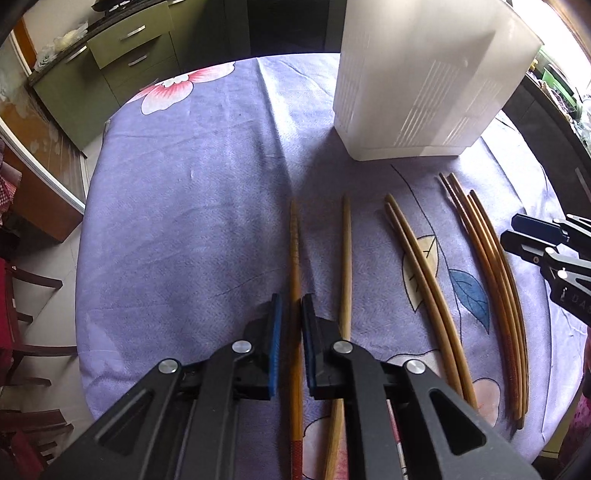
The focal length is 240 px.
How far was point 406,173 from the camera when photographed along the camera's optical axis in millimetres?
168

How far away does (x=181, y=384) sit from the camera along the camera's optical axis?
0.059 meters

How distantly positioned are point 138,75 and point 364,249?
5.480ft

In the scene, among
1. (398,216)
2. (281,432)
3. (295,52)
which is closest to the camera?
(281,432)

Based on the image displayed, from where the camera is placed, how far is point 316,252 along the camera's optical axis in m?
0.141

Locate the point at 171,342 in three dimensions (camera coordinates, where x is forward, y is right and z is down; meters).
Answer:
(0.117, -0.074, 0.061)

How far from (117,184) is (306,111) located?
18.1 cm

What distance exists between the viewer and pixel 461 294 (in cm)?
13.4

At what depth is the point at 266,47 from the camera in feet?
3.413

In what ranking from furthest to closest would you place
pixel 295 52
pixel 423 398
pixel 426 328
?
pixel 295 52 → pixel 426 328 → pixel 423 398

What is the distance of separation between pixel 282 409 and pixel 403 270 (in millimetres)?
112

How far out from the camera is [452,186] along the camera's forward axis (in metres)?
0.167

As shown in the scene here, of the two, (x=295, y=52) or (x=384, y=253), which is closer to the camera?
(x=384, y=253)

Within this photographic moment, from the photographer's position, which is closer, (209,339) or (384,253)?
(209,339)

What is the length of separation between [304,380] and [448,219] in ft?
0.503

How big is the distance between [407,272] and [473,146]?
18.8cm

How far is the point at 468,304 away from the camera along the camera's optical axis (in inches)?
5.16

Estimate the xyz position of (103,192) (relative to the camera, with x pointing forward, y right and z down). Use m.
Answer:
(0.156, -0.172, -0.044)

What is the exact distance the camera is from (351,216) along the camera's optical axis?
15.1cm

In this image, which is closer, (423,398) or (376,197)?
(423,398)

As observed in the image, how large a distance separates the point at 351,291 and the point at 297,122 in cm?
14.2

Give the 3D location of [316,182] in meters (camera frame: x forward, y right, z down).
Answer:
(0.160, 0.015, -0.040)

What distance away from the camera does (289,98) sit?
0.197 metres
